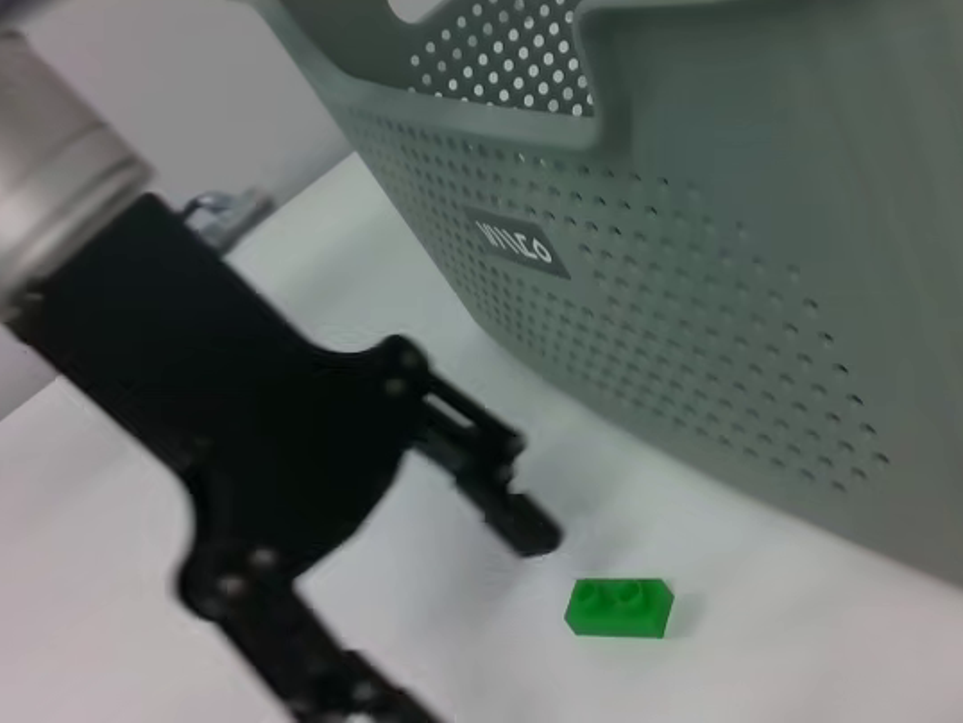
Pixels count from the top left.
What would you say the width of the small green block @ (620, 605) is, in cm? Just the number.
1.8
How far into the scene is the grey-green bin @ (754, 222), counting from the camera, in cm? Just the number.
23.2
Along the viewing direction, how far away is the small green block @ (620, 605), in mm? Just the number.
338
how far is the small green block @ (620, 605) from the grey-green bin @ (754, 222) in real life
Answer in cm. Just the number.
15.4
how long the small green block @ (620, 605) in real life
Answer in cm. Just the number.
3.3
